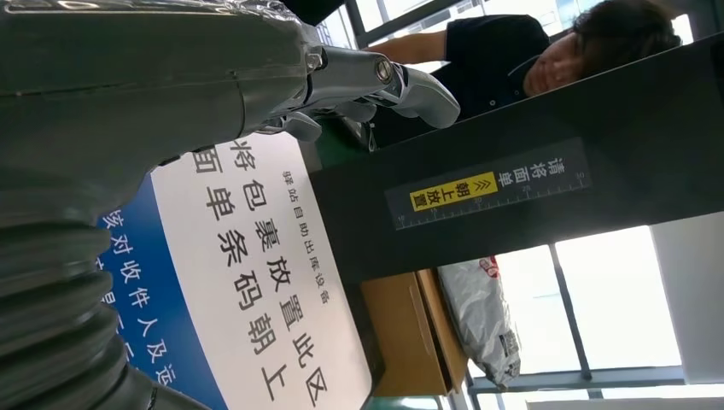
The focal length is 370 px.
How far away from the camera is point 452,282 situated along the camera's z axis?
1.676 feet
